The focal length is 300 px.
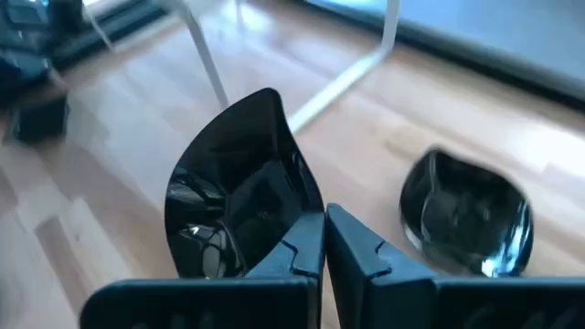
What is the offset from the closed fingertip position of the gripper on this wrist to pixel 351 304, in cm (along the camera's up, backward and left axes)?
(-1.5, 3.8, -0.2)

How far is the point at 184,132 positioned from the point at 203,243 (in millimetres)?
196

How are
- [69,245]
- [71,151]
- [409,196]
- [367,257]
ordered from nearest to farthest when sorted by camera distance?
[367,257] < [409,196] < [69,245] < [71,151]

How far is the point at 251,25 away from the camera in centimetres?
42.1

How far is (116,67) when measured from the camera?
395 mm

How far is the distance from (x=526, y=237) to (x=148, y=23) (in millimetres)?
521

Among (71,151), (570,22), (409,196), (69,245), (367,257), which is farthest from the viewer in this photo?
(570,22)

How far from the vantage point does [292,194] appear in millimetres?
125

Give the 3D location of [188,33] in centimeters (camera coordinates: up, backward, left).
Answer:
(19.1, -42.7, 15.9)

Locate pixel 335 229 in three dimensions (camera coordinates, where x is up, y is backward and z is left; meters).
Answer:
(-0.018, -0.085, -0.010)

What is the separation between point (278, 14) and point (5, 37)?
34.0cm

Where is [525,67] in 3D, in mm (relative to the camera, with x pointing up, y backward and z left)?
(97, -292, -225)

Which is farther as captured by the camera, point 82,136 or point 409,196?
point 82,136

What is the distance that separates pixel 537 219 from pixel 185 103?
0.35m

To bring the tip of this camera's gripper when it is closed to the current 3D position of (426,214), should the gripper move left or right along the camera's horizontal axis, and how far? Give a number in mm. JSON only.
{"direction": "right", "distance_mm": 80}

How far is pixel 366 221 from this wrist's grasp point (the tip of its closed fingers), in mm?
133

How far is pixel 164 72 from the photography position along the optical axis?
37.6cm

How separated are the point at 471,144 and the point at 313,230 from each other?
0.787 feet

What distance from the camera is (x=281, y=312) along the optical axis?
35 mm

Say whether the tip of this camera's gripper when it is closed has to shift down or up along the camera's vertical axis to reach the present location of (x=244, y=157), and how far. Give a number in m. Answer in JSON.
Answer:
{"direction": "up", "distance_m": 0.022}

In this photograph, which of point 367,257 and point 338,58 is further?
point 338,58

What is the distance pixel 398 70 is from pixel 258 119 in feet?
0.84

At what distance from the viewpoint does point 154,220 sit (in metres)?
0.25

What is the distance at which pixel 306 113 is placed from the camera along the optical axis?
1.001ft

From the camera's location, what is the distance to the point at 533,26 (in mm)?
350

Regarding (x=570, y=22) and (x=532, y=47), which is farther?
(x=570, y=22)

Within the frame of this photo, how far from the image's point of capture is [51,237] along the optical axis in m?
0.25
